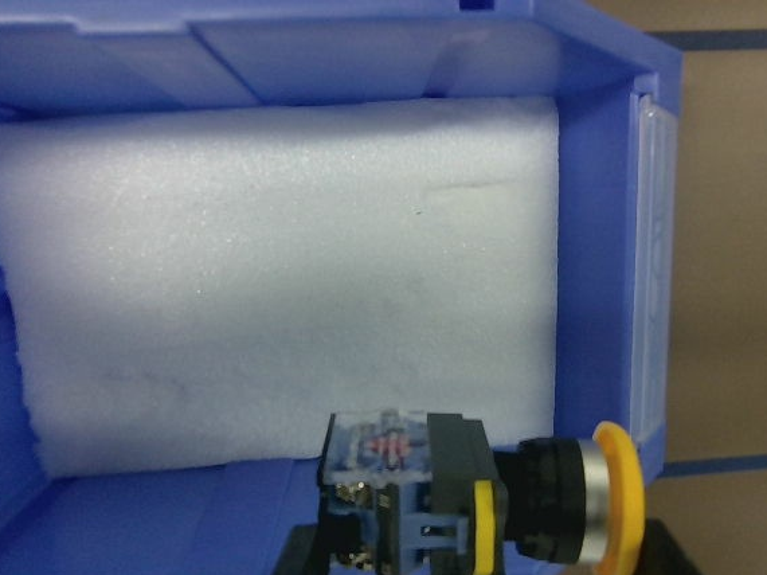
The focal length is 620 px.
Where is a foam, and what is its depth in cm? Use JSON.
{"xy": [234, 276], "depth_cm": 29.0}
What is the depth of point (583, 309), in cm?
29.8
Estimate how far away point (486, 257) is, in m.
0.303
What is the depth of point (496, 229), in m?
0.301
